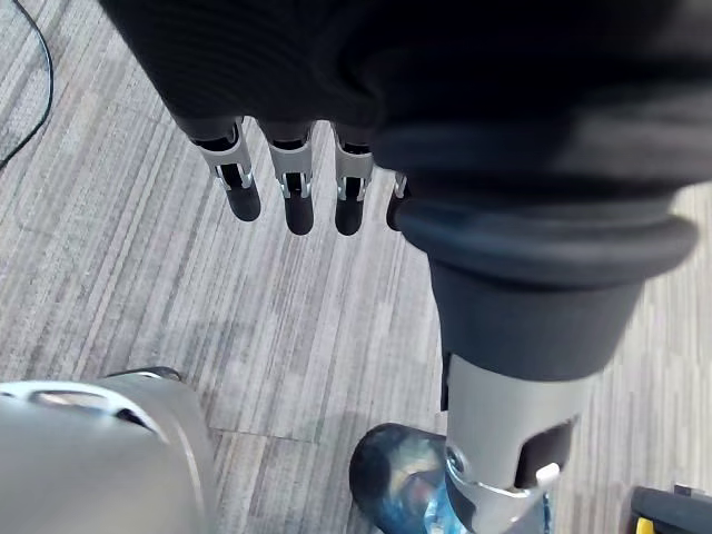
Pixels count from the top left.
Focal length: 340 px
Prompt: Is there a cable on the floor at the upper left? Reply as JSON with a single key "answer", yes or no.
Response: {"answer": "yes"}

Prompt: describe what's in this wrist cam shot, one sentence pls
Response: A robot hand with dark-tipped fingers and a thick black and grey part hang over a streaked grey floor, with a pale grey object at lower left and something dark and blue at the bottom.

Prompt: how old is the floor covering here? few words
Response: Can't tell from the photo.

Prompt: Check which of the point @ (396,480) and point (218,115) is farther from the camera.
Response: The point @ (396,480)

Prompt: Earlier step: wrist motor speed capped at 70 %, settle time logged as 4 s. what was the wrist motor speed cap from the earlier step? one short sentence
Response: The wrist motor speed was capped at 70 %.

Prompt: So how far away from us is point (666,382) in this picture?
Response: 113.1 centimetres

